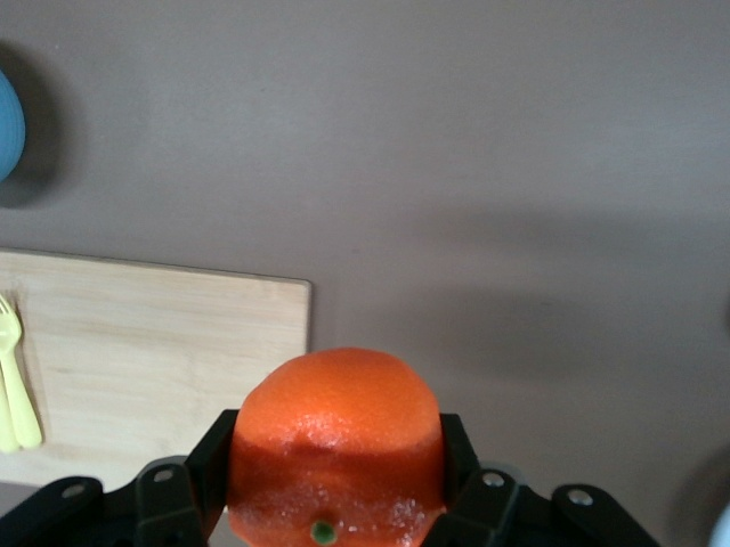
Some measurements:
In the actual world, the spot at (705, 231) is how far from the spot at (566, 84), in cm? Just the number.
16.4
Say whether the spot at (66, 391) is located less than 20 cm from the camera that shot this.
No.
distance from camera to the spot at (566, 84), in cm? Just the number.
33.2
